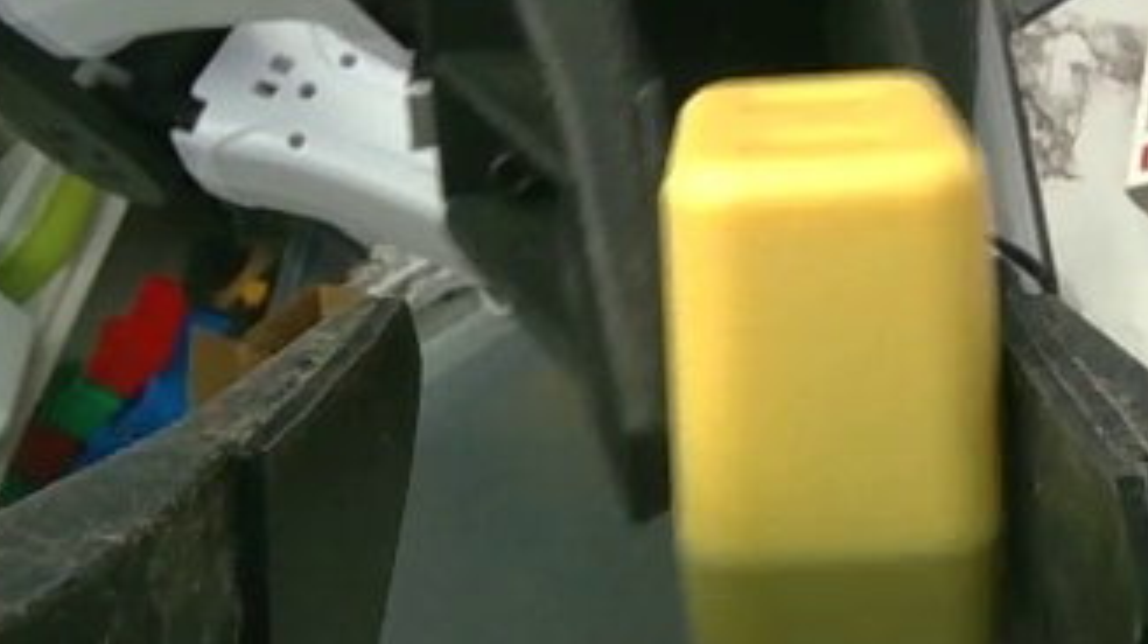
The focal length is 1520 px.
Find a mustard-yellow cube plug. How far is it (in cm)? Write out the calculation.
Location: (838, 453)
Endpoints: (671, 385), (997, 373)
Size in pixels = sqrt((997 - 671)**2 + (385 - 373)**2) = 326 px
True size ~ 2.8 cm
Distance from the camera = focal length * true size / size in pixels = 1520 * 2.8 / 326 = 13.1 cm
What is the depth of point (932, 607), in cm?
13.1
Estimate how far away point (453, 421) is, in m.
0.877
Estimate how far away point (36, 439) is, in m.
2.328
